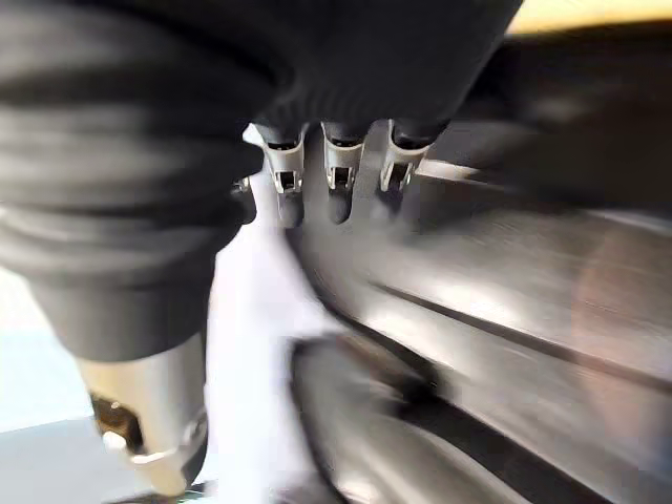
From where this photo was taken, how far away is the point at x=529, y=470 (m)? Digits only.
0.17
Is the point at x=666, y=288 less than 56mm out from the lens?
Nope.
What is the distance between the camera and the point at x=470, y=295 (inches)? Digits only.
7
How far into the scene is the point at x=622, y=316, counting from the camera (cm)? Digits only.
14
